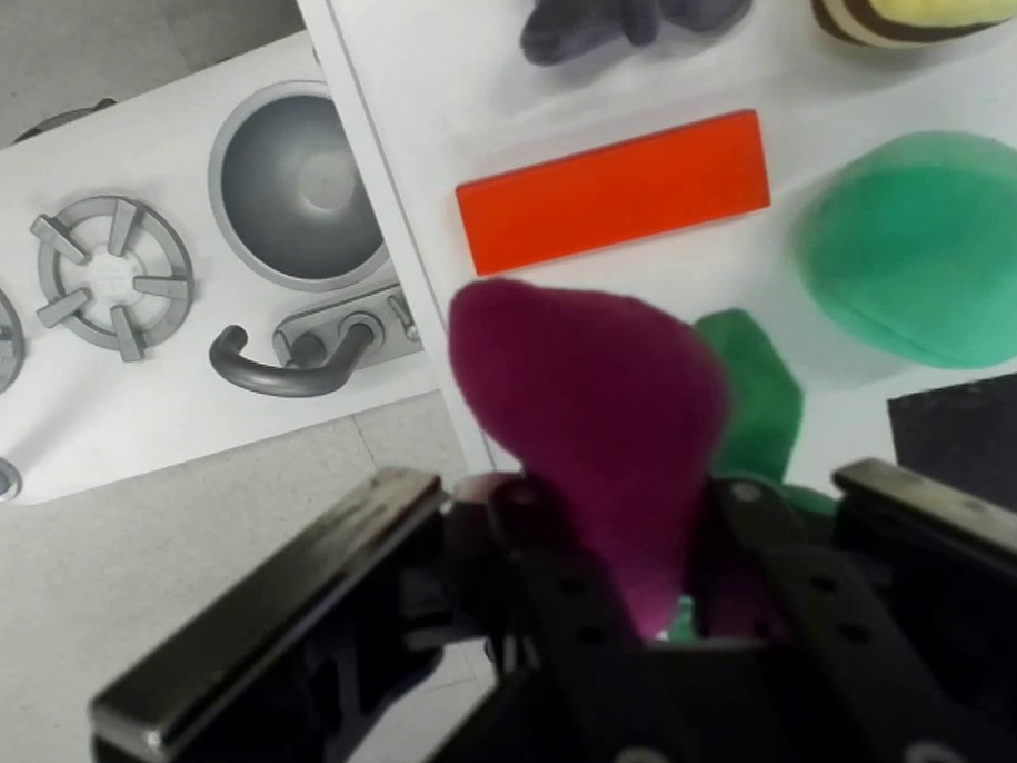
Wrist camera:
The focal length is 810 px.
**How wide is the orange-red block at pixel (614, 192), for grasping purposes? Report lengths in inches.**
1.1 in

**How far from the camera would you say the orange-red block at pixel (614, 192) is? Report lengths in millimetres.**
248 mm

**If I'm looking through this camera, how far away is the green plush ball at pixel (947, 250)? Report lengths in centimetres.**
20.3 cm

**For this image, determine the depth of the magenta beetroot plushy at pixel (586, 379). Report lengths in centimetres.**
15.1 cm

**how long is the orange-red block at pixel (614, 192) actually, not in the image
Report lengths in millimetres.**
91 mm

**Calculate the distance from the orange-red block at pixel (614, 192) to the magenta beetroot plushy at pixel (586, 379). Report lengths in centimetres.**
11.6 cm

